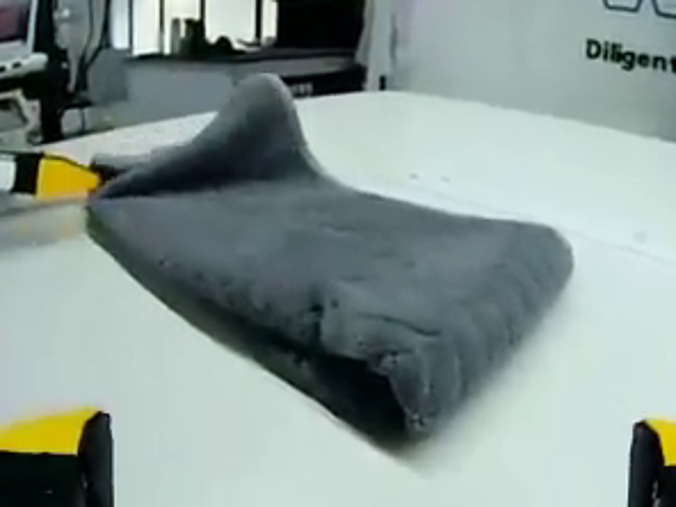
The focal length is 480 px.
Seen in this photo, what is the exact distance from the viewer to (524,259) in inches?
9.36

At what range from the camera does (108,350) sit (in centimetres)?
21.7

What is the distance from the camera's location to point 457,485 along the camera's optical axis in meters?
0.156

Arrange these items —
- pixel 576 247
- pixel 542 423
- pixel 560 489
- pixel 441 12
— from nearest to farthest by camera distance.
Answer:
1. pixel 560 489
2. pixel 542 423
3. pixel 576 247
4. pixel 441 12

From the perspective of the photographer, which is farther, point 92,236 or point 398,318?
point 92,236

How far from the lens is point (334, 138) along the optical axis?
0.640 m

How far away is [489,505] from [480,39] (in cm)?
275.1

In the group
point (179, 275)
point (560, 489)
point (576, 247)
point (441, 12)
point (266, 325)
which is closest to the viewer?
point (560, 489)

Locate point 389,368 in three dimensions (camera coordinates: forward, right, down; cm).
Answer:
(16.3, 1.7, 4.0)

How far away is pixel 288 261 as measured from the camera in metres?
0.240

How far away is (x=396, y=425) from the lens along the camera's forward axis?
0.184 metres

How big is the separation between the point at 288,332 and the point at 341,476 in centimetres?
7.0

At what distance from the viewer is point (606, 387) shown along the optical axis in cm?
19.6

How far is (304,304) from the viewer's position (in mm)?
207

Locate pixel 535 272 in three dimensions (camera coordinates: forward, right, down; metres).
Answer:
(0.232, 0.100, 0.011)

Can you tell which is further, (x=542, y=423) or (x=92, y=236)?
(x=92, y=236)

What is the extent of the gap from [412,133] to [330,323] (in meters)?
0.543

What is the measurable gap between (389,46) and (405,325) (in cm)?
261.1

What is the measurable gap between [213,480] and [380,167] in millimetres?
403

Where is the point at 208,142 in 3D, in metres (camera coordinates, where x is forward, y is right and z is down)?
(0.345, -0.097, -0.081)

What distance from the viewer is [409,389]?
16.0 centimetres

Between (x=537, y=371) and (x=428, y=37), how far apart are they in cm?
275.0
